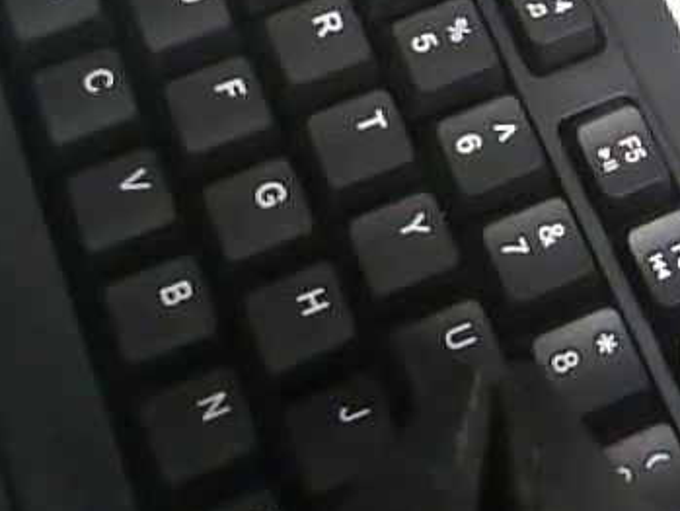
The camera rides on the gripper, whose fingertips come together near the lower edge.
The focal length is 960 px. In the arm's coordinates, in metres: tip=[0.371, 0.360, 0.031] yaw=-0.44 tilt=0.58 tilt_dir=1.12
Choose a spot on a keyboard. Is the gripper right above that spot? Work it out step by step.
Keyboard: pixel (277, 98)
Going straight down, the gripper lands at: (488, 478)
Offset right in the picture ≈ -0.035 m
Offset up in the picture ≈ 0.059 m
Picture right, in the arm's axes = (cos(yaw), sin(yaw)) = (cos(-0.44), sin(-0.44)) = (0.905, -0.426)
Picture up, in the arm's axes = (-sin(yaw), cos(yaw)) = (0.426, 0.905)
Move = offset right · picture right + offset up · picture up = -0.035 · (0.905, -0.426) + 0.059 · (0.426, 0.905) = (-0.007, 0.068) m
Target = tip + move = (0.371, 0.360) + (-0.007, 0.068) = (0.364, 0.428) m
Distance to move = √((-0.007)² + 0.068²) = 0.068 m
Lined up (within 0.02 m)? 0.068 ≥ 0.02, so no
